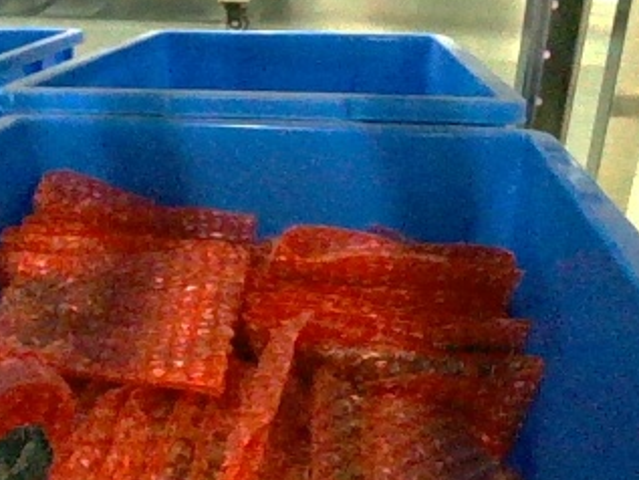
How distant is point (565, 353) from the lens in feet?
1.20

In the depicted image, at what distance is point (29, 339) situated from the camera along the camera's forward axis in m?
0.39

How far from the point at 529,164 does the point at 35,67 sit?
1.783ft

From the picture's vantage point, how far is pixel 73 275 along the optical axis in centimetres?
44.1

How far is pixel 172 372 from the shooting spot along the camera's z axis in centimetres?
36.3

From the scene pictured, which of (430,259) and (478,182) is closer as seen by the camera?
(430,259)

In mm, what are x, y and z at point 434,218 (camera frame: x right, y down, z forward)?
(74, -13, 526)

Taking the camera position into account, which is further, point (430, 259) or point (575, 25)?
point (575, 25)

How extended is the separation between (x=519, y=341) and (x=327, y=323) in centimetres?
10.2

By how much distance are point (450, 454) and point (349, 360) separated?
7.1 centimetres

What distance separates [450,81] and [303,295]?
1.343 feet

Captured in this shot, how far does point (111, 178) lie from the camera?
52.4 cm

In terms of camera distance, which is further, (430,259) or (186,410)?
(430,259)

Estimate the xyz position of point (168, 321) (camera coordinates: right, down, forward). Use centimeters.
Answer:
(-7.5, 4.1, 39.6)

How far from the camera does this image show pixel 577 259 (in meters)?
0.36

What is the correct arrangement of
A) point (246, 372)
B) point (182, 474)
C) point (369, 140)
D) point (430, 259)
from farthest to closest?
point (369, 140), point (430, 259), point (246, 372), point (182, 474)

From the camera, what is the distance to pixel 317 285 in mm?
433

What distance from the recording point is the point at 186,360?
1.217 feet

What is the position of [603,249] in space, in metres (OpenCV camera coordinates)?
(0.114, 0.004, 0.327)

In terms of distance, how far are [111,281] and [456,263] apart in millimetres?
185

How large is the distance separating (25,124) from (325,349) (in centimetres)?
25.1

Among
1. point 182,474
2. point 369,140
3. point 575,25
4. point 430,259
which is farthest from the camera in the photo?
point 575,25

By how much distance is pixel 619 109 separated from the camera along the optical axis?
0.79m
